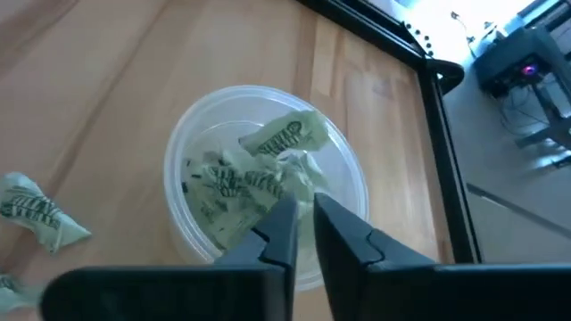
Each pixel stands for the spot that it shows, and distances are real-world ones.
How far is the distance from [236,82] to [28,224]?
184mm

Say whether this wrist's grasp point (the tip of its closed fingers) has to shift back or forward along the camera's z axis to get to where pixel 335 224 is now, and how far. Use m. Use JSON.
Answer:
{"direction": "back", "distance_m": 0.031}

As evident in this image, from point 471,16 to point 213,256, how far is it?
4222mm

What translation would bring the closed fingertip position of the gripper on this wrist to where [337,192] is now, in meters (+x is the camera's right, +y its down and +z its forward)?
(0.021, 0.001, 0.060)

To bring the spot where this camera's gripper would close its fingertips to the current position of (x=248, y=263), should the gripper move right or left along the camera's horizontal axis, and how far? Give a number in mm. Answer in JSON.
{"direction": "left", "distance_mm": 18}

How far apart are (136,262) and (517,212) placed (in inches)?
102.63

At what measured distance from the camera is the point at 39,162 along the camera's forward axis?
170 millimetres

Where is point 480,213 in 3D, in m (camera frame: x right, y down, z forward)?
(1.257, 0.348, 1.836)

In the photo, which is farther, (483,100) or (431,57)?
(483,100)

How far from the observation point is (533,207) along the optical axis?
86.43 inches

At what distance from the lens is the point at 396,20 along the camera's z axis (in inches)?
17.83

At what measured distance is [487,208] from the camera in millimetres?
1902

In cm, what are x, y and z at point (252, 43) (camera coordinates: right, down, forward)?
(-3.3, -12.2, 30.6)

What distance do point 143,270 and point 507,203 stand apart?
8.517ft

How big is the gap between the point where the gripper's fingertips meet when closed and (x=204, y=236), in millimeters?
43

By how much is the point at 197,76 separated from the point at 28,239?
6.46 inches

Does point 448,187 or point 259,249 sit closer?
point 259,249

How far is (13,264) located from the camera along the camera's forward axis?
0.478ft

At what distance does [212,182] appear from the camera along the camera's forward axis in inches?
5.37

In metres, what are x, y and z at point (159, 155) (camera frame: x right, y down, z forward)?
(-0.088, -0.002, 0.205)

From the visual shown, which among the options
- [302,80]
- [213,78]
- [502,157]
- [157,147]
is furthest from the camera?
[502,157]

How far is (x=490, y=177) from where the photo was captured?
210.9cm

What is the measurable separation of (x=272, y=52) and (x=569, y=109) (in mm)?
3421

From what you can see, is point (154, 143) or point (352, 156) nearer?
point (352, 156)

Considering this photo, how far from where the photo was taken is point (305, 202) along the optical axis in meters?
0.142

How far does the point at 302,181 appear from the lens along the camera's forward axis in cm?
14.6

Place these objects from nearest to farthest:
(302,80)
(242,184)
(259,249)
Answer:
(259,249)
(242,184)
(302,80)
